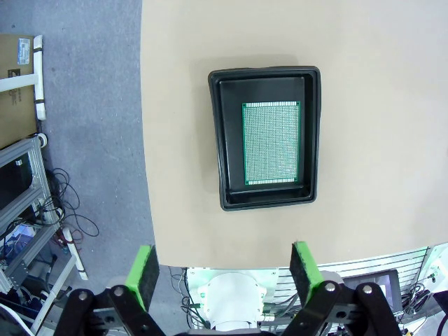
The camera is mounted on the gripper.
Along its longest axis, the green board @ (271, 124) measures 11.9 cm.
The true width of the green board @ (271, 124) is 8.0 cm.
